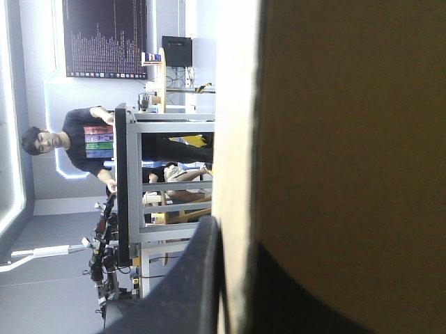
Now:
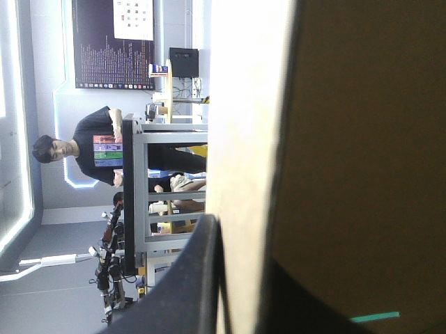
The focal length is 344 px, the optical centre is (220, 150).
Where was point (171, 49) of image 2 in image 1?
[163, 37]
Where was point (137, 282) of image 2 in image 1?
[131, 272]
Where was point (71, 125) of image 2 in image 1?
[62, 115]
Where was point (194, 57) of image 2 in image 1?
[188, 46]
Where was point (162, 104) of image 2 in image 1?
[154, 93]
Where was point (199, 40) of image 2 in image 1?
[193, 28]
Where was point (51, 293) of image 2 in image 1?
[44, 284]
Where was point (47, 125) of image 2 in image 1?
[37, 115]
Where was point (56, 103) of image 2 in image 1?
[47, 92]
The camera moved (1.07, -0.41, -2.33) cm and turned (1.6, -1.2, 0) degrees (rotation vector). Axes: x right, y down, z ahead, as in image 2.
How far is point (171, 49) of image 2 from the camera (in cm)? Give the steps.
In image 1: (163, 37)
Lens distortion: small
With the camera's turn undone = (163, 37) rotated by (-1.6, 1.2, 0) degrees = (171, 48)
Parallax in y = 48 − 49 = -1 px, too small to triangulate
Depth ≈ 543.2 cm
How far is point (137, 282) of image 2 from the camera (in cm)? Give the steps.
In image 1: (131, 272)
Lens distortion: small
With the camera's turn undone = (131, 272) rotated by (-1.6, 1.2, 0) degrees = (138, 282)
Parallax in x = 138 − 137 = 1 px, too small to triangulate
Depth ≈ 245.2 cm
